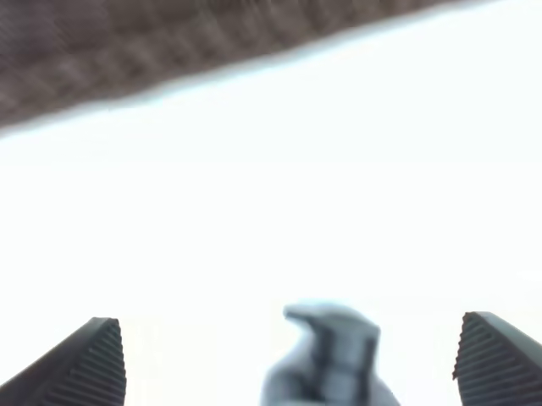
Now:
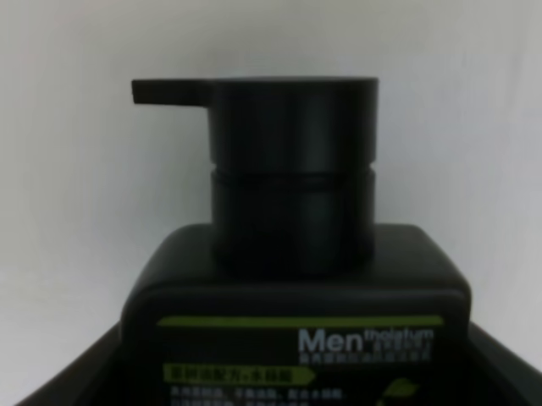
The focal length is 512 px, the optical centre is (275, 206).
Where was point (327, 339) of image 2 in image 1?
out of view
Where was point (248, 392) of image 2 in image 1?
out of view
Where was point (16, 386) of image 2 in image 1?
out of view
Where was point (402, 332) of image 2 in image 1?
out of view
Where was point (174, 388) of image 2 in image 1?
out of view
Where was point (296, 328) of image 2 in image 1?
out of view
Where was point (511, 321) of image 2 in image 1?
out of view
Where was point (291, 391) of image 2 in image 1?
out of view
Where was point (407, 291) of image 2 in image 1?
out of view
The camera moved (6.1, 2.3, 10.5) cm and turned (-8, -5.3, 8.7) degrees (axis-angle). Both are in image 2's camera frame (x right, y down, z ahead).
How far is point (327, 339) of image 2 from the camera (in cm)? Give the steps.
In image 1: out of view, so can't triangulate
Estimated depth ~ 9.2 cm
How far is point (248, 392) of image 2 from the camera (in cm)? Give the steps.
In image 1: out of view, so can't triangulate
Estimated depth ~ 9.5 cm
